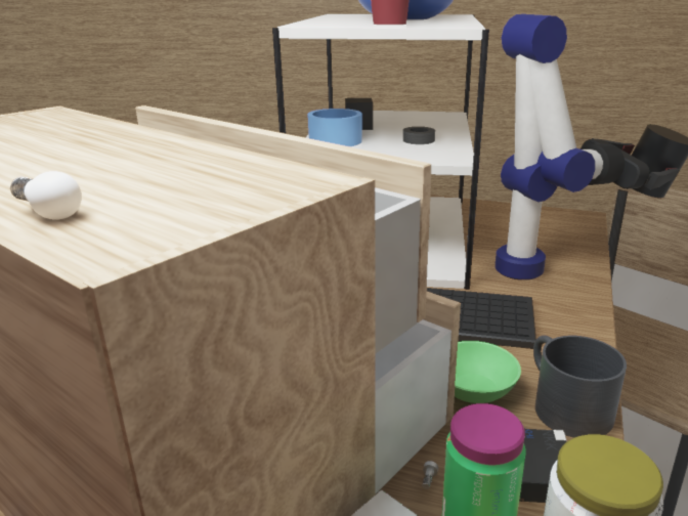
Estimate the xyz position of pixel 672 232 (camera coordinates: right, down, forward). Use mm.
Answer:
(881, -67, 1539)

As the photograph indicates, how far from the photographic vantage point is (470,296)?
90.1 centimetres

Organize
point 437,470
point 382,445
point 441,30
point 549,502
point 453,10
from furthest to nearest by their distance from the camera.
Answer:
point 453,10 → point 441,30 → point 437,470 → point 382,445 → point 549,502

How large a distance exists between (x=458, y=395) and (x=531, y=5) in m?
2.443

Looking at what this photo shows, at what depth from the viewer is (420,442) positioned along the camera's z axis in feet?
2.016

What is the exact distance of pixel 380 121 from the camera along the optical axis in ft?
3.854

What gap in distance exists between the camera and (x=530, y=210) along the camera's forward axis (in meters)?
0.945

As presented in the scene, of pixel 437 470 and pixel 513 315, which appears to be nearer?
pixel 437 470

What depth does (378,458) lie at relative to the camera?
55.2 centimetres

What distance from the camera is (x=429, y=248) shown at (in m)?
1.078

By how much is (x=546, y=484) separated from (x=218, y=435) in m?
0.346

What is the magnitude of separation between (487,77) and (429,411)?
244.4 centimetres

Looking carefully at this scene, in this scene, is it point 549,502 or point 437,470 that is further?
point 437,470

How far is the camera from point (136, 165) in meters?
0.453

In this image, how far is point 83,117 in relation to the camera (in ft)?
2.032

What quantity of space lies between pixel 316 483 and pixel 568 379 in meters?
0.308

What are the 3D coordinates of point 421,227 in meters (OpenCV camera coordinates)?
(0.066, -0.026, 0.500)
